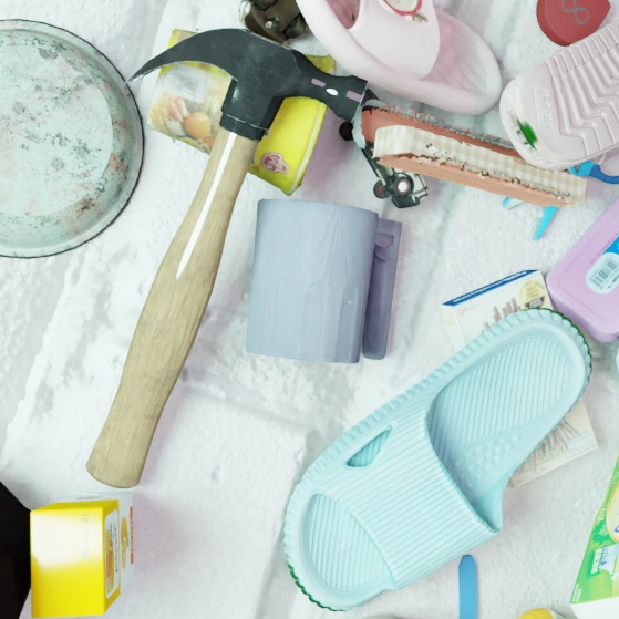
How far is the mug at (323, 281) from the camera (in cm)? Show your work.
Opposite edges: (323, 203), (323, 362)
Physical span ~ 11.1 cm
Apparent span = 362 - 203 = 159 px
Focal length ~ 1020 px
Distance from the camera = focal length * physical span / apparent span = 1020 * 11.1 / 159 = 71.2 cm
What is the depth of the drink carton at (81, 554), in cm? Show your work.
Opposite edges: (83, 499), (83, 616)
Physical span ~ 7.2 cm
Apparent span = 616 - 499 = 117 px
Distance from the camera = focal length * physical span / apparent span = 1020 * 7.2 / 117 = 62.8 cm
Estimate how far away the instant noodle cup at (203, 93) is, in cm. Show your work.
Opposite edges: (148, 77), (318, 137)
Physical span ~ 12.0 cm
Apparent span = sqrt((318 - 148)**2 + (137 - 77)**2) = 180 px
Distance from the camera = focal length * physical span / apparent span = 1020 * 12.0 / 180 = 68.0 cm
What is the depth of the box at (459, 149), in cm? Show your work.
Opposite edges: (361, 126), (583, 201)
Physical span ~ 16.6 cm
Apparent span = sqrt((583 - 361)**2 + (201 - 126)**2) = 234 px
Distance from the camera = focal length * physical span / apparent span = 1020 * 16.6 / 234 = 72.4 cm
